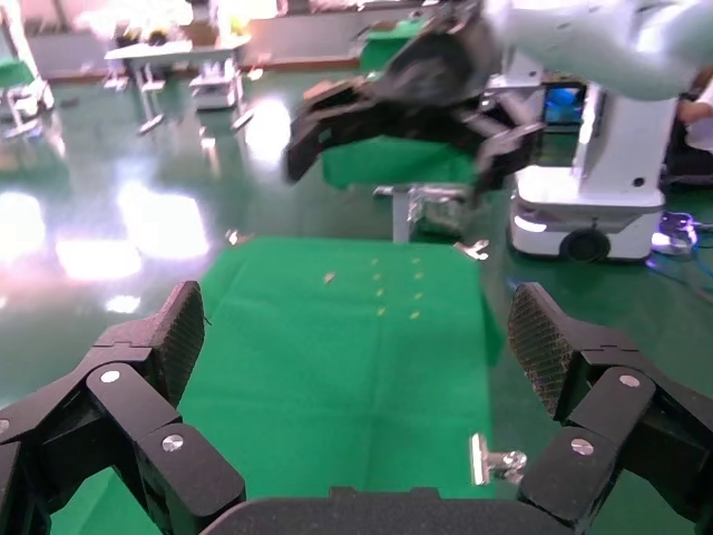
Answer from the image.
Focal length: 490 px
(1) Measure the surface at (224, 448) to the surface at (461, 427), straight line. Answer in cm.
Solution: Roughly 32.5 centimeters.
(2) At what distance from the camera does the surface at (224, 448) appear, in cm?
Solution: Roughly 64.0 centimeters.
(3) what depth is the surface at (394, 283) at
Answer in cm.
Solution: Roughly 96.2 centimeters.
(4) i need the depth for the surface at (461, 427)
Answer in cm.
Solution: Roughly 67.1 centimeters.
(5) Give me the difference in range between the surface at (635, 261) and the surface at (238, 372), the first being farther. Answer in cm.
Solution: Roughly 127.4 centimeters.
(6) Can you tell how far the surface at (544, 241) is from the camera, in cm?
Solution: Roughly 198.3 centimeters.
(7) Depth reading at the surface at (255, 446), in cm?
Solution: Roughly 64.5 centimeters.
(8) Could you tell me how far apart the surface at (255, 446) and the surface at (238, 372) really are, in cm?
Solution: Roughly 14.3 centimeters.
